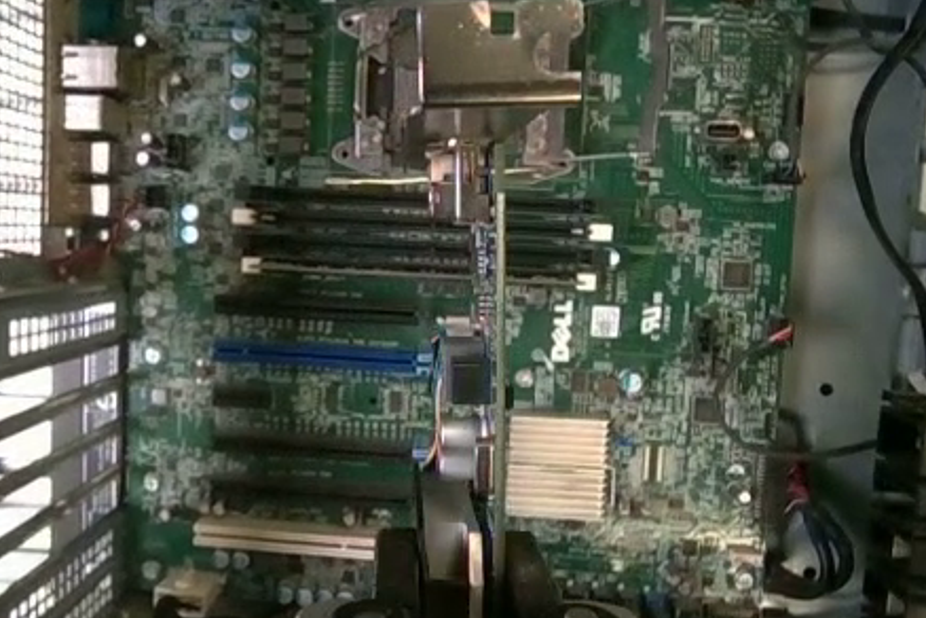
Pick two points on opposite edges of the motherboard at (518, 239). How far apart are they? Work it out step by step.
Physical size ~ 28.3 cm
Opposite edges: (127, 235), (791, 242)
Size in pixels = sqrt((791 - 127)**2 + (242 - 235)**2) = 664 px
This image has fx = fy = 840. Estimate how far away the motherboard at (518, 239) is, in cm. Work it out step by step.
Distance from the camera = focal length * physical size / size in pixels = 840 * 28.3 / 664 = 35.8 cm
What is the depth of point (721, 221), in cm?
34.3
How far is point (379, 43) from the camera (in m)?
0.347
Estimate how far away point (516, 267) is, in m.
0.348
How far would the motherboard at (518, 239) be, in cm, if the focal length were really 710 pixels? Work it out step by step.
Distance from the camera = focal length * physical size / size in pixels = 710 * 28.3 / 664 = 30.3 cm
